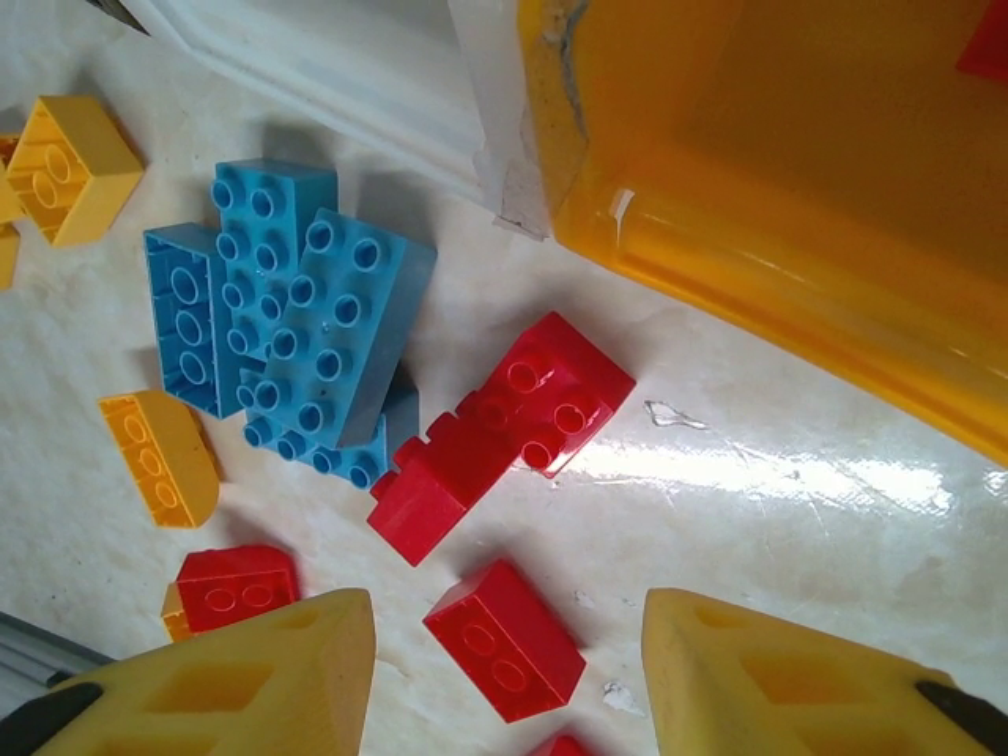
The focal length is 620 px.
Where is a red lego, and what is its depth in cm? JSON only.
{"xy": [492, 622], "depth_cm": 20.3}
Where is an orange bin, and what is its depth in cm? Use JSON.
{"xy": [789, 164], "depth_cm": 13.1}
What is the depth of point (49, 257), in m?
0.281
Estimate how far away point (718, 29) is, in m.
0.120
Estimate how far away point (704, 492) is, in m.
0.175
